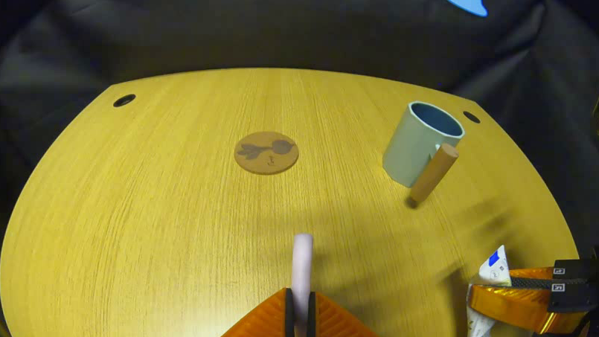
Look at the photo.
In the real scene, the coaster at (266, 152) and the toothbrush at (302, 262) are separated by 16.6 centimetres, point to point.
Measured across, the coaster comes to 7.2 centimetres.
The depth at the toothbrush is 13.4 centimetres.
In this image, the depth of the cup is roughly 21.5 centimetres.
